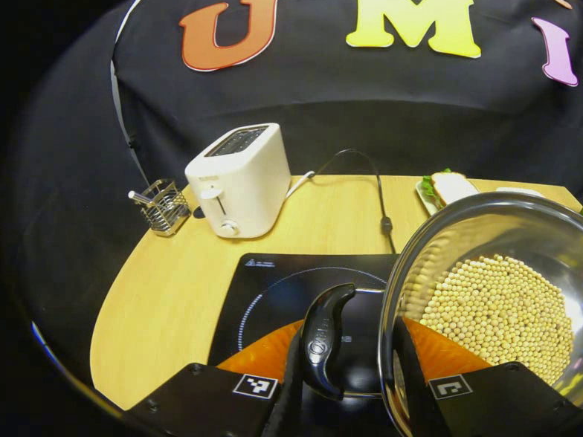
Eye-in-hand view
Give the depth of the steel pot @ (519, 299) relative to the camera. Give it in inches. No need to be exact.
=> approximately 5 inches
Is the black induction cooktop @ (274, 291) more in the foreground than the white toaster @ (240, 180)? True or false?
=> true
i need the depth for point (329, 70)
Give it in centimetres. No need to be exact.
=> approximately 46 centimetres
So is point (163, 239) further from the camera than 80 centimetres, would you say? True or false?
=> false
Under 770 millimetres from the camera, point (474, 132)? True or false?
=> true
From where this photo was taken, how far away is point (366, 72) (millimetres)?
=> approximately 439 millimetres
